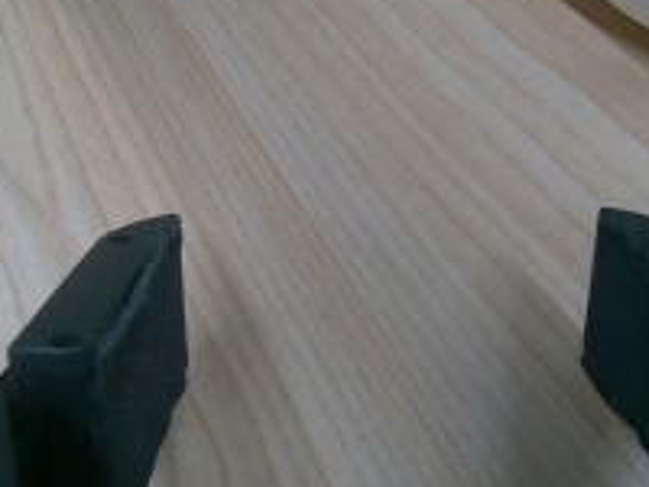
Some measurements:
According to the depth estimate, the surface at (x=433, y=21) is 140 mm from the camera.
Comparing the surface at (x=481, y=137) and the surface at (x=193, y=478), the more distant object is the surface at (x=481, y=137).
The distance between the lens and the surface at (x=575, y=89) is 131 mm.
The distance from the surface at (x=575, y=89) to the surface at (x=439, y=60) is 26 mm.
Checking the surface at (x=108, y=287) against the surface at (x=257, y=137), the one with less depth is the surface at (x=108, y=287).
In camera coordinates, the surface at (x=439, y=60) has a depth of 135 mm.
